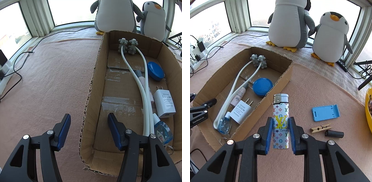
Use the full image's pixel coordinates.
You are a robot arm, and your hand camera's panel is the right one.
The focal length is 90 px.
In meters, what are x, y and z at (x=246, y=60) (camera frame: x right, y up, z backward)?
(-0.116, 0.105, -0.266)

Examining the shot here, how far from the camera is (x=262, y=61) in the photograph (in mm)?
232

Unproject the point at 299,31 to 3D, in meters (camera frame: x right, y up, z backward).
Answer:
(0.070, 0.225, -0.263)

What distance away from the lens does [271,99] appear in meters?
0.186

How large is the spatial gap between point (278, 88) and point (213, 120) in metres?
0.199

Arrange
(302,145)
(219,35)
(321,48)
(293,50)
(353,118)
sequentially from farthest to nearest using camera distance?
(219,35) → (293,50) → (321,48) → (353,118) → (302,145)

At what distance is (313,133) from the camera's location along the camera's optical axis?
0.561 ft

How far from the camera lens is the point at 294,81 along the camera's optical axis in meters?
0.247

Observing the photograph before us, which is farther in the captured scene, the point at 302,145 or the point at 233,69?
the point at 233,69

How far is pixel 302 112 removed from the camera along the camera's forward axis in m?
0.199

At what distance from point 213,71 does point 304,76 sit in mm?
361

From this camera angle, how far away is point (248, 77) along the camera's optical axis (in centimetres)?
24.3

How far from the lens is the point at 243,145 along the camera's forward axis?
0.188ft

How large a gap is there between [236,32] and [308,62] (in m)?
0.592

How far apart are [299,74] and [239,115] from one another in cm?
20.1

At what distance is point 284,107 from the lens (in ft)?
0.376

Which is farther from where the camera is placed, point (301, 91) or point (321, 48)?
point (321, 48)
